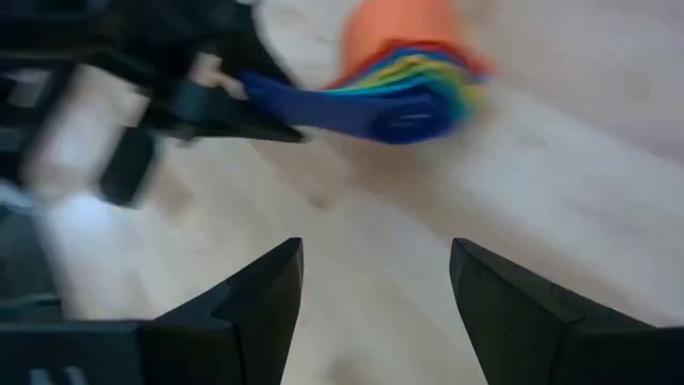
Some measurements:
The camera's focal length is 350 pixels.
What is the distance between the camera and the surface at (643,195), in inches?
about 7.3 in
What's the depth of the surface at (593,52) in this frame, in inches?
about 8.3 in
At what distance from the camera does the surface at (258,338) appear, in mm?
about 66 mm
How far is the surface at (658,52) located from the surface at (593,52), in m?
about 0.031 m
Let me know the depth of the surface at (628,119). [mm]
about 197 mm
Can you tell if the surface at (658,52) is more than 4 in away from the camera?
yes
